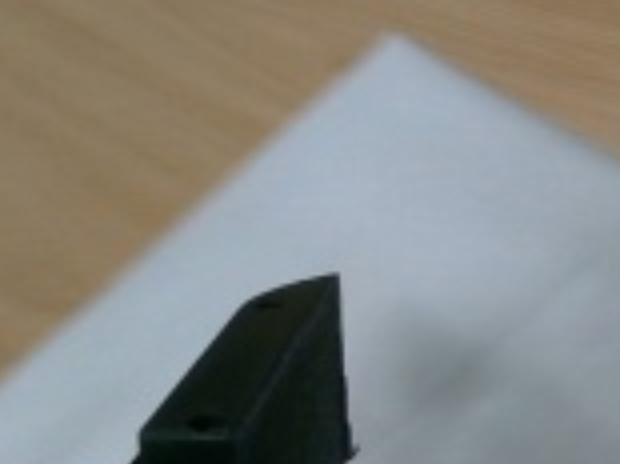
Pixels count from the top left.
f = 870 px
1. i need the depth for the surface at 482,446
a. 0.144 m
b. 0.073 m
a
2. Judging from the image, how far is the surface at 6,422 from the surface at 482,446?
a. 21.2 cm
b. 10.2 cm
b
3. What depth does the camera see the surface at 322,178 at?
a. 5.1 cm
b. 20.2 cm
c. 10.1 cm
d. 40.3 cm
b
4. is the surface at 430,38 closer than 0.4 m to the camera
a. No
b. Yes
b
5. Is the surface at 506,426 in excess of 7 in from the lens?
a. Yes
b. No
b
